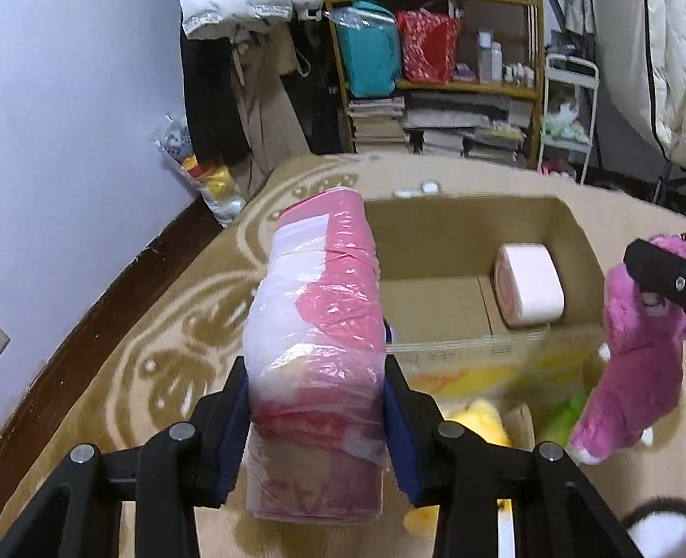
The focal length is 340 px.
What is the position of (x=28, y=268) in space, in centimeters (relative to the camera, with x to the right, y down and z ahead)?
(-91.2, -2.8, 69.5)

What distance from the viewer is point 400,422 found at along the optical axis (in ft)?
0.291

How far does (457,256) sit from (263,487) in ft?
0.975

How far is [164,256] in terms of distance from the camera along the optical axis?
1.195 metres

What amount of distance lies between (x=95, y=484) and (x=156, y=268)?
4.246 ft

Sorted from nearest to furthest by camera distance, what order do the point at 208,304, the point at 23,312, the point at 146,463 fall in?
1. the point at 146,463
2. the point at 208,304
3. the point at 23,312

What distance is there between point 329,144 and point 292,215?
3.861ft

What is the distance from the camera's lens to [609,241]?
0.389m

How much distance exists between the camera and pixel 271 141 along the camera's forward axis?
44.86 inches

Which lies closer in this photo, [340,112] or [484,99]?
[484,99]

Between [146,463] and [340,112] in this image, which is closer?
[146,463]

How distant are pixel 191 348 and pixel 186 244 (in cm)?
106.0

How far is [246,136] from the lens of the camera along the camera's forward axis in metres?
1.085

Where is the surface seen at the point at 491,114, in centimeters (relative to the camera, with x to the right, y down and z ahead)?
(54.0, -58.0, 105.3)

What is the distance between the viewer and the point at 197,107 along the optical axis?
3.052 ft

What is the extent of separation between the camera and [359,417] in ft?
0.331

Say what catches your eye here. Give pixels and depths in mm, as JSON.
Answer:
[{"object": "open cardboard box", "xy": [460, 353], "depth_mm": 209}]

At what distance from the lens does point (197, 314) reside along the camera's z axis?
1.280 feet
